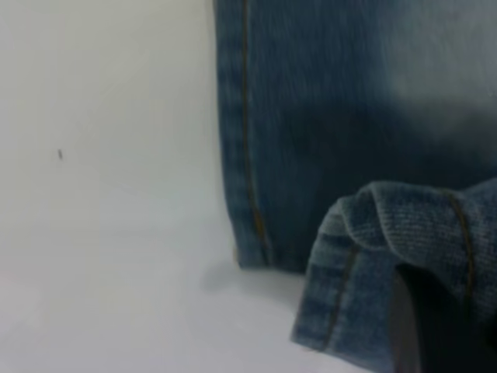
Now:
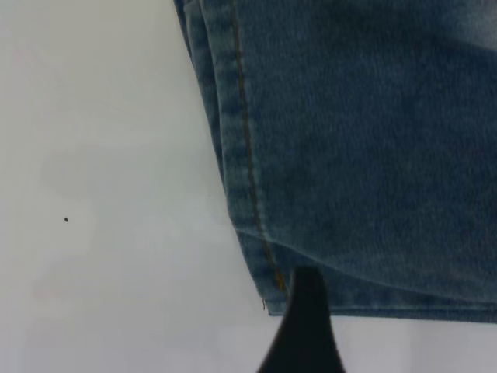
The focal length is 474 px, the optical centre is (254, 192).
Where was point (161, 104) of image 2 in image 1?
out of view
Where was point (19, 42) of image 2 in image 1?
out of view
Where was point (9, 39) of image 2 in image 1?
out of view
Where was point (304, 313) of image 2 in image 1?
on the gripper
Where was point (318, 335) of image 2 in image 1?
on the gripper
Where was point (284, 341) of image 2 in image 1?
on the gripper
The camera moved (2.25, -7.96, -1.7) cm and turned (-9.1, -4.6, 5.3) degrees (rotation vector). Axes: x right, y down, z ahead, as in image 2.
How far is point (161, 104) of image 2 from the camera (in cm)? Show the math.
In image 1: out of view, so can't triangulate
Estimated depth: about 21.3 cm
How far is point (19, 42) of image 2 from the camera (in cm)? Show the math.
In image 1: out of view, so can't triangulate
Estimated depth: about 22.9 cm
